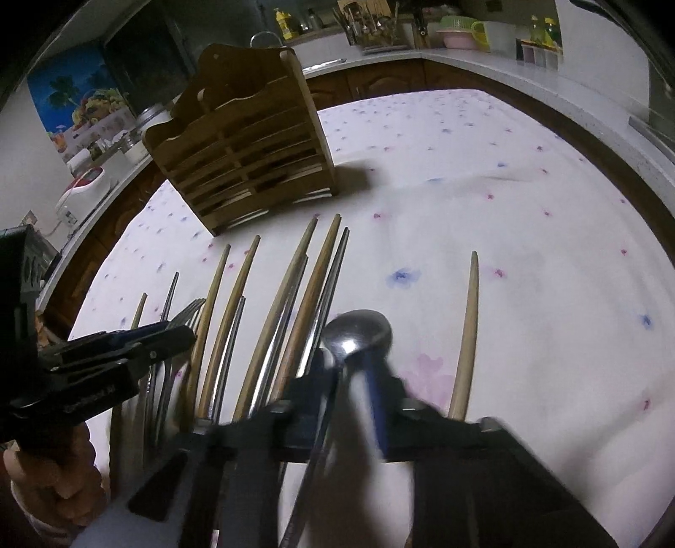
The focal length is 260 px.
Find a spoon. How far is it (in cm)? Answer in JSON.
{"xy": [359, 333], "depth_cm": 12.9}
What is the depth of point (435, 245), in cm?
15.8
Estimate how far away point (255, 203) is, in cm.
22.6
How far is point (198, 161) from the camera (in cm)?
18.0
